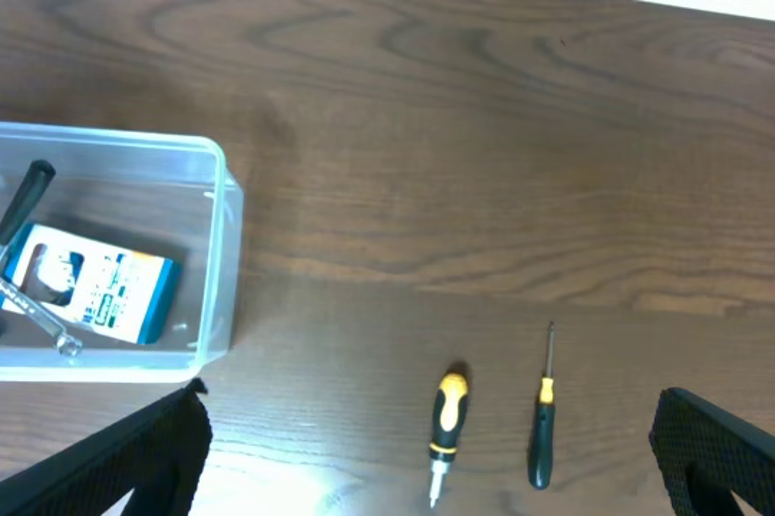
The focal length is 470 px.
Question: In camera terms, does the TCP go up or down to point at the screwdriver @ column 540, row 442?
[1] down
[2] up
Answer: [1]

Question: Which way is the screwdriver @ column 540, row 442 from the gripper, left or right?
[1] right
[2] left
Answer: [1]

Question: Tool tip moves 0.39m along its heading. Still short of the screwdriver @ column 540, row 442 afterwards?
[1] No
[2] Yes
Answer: [1]

